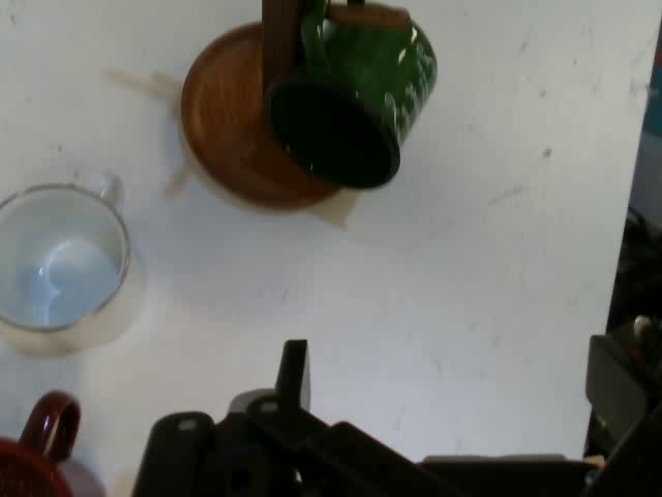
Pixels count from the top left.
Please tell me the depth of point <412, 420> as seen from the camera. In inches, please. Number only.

16.8

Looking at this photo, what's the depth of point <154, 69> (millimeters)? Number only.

489

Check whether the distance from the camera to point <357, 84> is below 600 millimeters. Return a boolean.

True

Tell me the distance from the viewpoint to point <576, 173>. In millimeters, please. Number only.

495

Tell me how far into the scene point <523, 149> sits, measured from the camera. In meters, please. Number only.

0.497

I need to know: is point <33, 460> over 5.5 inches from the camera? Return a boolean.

True

